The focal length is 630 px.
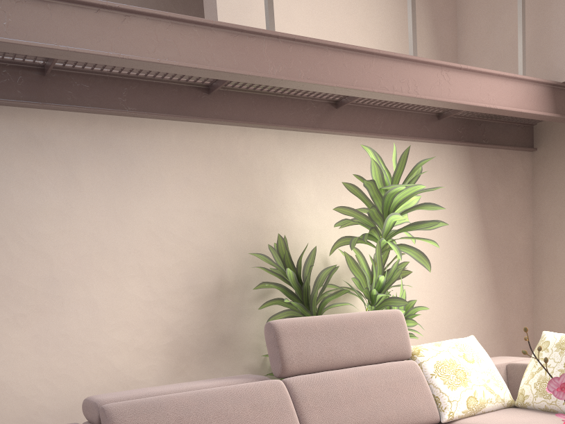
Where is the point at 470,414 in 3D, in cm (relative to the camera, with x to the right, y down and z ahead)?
(93, 97, 297)

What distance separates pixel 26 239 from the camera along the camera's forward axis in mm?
3147

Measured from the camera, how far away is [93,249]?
331 centimetres

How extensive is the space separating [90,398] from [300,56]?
6.12 feet

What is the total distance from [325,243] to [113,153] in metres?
1.39

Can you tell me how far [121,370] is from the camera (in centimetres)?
327

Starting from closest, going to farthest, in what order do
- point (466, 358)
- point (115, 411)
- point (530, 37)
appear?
point (115, 411), point (466, 358), point (530, 37)

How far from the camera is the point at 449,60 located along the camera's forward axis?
499 centimetres

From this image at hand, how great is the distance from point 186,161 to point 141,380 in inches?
48.3

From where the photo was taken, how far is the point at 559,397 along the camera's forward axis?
1304 millimetres

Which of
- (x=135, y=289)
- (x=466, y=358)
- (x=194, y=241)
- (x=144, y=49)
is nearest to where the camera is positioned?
(x=144, y=49)

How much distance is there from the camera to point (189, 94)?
3724mm

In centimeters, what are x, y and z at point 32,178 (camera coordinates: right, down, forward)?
(-121, -15, 322)

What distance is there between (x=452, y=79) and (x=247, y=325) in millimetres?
1764

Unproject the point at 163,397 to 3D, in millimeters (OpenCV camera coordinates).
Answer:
(-469, 704, 2377)

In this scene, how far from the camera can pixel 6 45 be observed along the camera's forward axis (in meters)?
2.57

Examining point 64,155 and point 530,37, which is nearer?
point 64,155

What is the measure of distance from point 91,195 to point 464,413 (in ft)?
7.13

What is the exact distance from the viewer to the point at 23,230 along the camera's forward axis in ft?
10.3

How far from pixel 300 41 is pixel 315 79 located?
0.57ft

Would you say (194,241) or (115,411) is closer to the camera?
(115,411)

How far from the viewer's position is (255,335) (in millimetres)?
3722

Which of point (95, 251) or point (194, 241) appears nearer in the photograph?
point (95, 251)
